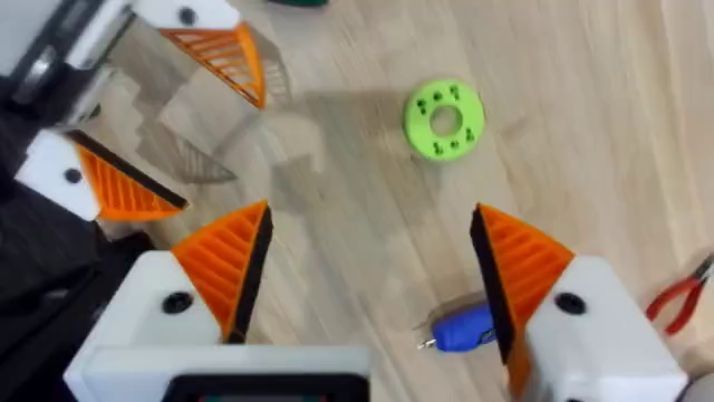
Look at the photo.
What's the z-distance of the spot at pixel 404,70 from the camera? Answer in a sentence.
The z-distance from the camera to the spot at pixel 404,70 is 45.0 centimeters.
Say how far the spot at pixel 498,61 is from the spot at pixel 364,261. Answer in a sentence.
The distance from the spot at pixel 498,61 to the spot at pixel 364,261 is 27.9 centimeters.
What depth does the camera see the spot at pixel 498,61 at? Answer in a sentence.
The camera's distance to the spot at pixel 498,61 comes out to 45.9 centimeters.
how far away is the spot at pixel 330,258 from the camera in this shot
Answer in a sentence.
Seen from the camera, the spot at pixel 330,258 lies at a depth of 49.4 centimeters.
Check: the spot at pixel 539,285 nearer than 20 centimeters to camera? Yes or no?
Yes.
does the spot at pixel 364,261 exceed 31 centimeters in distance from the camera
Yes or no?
Yes.
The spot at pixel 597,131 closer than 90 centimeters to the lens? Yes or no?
Yes.
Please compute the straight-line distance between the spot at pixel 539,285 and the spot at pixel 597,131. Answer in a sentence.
The straight-line distance between the spot at pixel 539,285 and the spot at pixel 597,131 is 44.4 centimeters.
